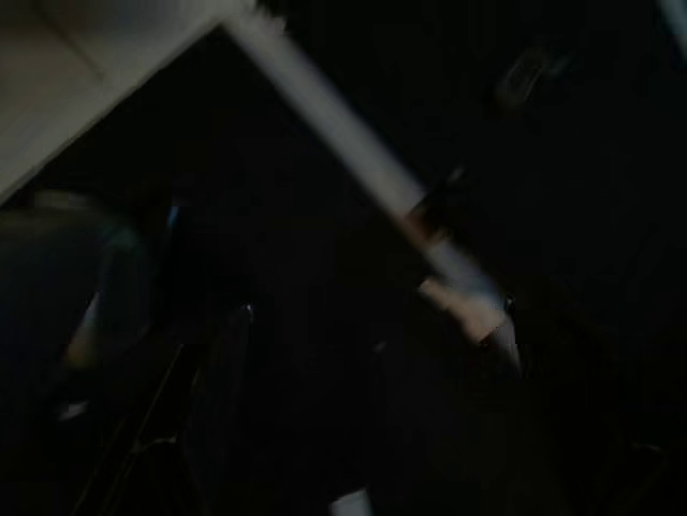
The camera sees the surface at (206,499) at a depth of 0.074 m.
The distance from the camera to the surface at (231,327) comes out to 0.097 m.
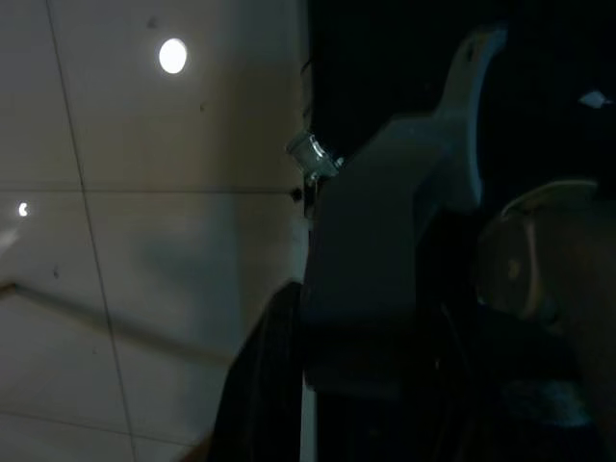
The camera sees the surface at (328,299) at a depth of 0.096 m.
The distance from the camera to the surface at (324,307) comes out to 0.095 m.
